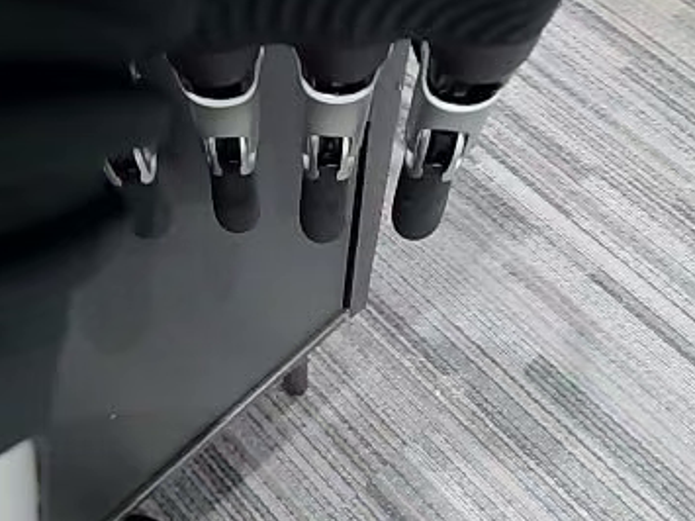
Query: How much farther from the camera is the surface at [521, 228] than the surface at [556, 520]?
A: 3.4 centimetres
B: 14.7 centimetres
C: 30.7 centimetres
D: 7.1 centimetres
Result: B
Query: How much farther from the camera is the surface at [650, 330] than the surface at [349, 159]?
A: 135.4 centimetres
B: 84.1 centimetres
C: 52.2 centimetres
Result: C
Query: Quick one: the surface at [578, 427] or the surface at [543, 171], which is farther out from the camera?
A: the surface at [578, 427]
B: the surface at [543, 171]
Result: B
